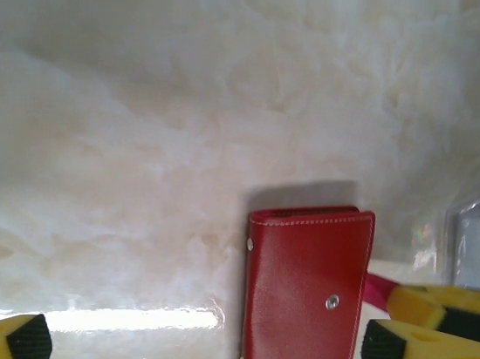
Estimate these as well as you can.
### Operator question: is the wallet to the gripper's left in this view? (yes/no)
No

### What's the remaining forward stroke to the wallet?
3.2 inches

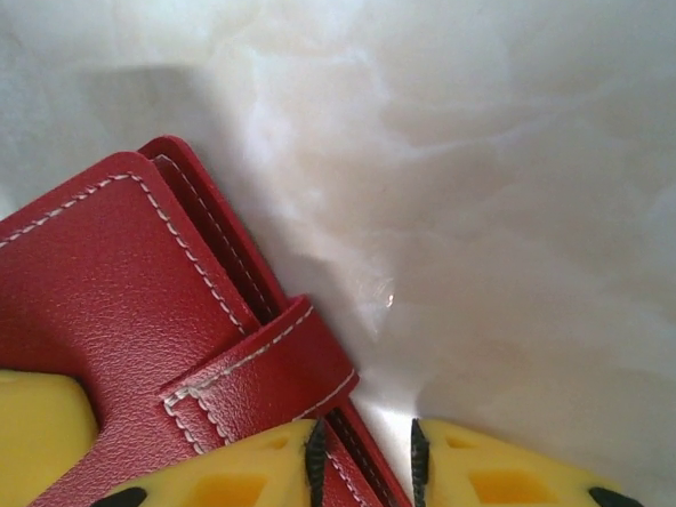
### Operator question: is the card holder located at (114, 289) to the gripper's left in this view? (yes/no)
Yes

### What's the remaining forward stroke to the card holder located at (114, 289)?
0.5 inches

